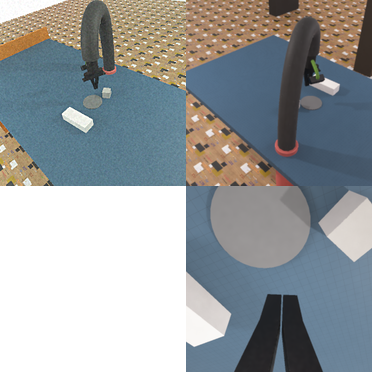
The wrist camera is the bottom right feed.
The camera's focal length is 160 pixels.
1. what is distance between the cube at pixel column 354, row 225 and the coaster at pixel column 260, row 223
89 millimeters
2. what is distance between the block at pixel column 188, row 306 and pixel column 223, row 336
123 millimeters
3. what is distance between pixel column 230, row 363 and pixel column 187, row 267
245 millimeters
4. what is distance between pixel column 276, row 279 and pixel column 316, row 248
65 millimeters
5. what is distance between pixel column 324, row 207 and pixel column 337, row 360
312 millimeters
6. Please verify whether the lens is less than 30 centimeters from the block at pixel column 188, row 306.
Yes
